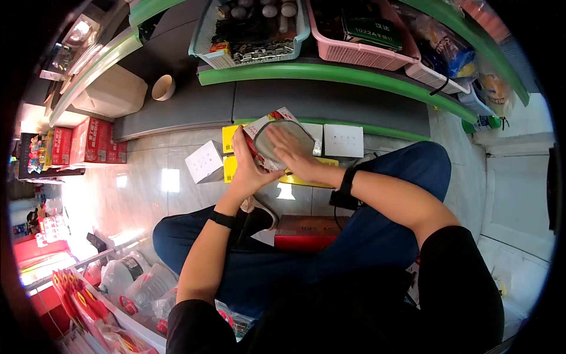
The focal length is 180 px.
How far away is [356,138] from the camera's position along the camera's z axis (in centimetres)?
60.3

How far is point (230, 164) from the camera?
2.030 ft

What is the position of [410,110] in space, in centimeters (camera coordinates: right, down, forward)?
(64.1, -39.8, 69.3)

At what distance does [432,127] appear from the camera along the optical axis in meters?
0.790

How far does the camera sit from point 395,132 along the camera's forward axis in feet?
2.547

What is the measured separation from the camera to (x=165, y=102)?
0.742m

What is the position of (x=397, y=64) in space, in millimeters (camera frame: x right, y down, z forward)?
(256, -282, 275)

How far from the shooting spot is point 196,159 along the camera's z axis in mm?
647

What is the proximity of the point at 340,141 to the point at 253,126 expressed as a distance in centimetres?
32.5

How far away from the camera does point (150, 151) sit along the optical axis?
0.930 meters

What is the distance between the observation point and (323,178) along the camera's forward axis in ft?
1.294

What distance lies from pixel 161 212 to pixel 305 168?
1.002 metres

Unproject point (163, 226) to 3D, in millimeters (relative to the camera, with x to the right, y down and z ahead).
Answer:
(-312, 95, 386)

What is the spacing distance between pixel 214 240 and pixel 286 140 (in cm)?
30.0

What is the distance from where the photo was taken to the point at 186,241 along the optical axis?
0.371 m
